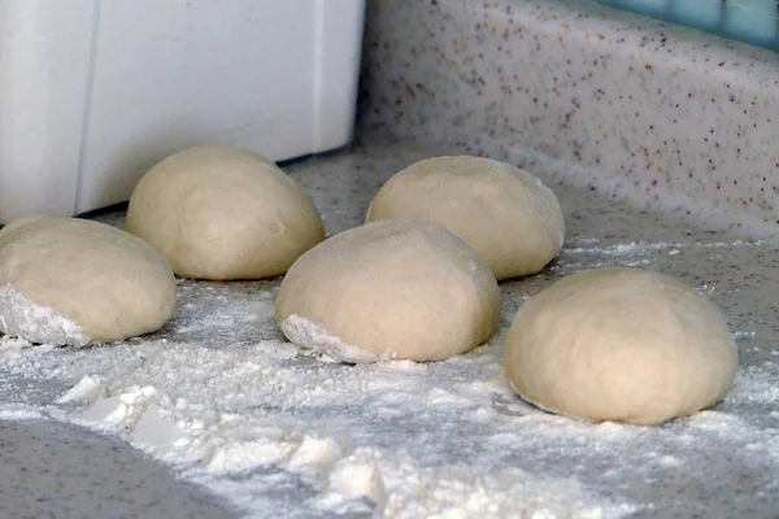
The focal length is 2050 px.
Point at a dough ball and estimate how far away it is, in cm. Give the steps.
Position in the image: (621, 348)
Endpoints: (506, 343), (735, 353)
Span in the image = √((735 - 506)² + (353 - 343)²) = 229 px
Physical span ≈ 11.0 cm
Depth = focal length × physical span / span in the image = 2050 × 11.0 / 229 = 98.5 cm
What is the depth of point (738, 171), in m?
1.217
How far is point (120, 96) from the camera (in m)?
1.221
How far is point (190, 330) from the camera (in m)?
1.097
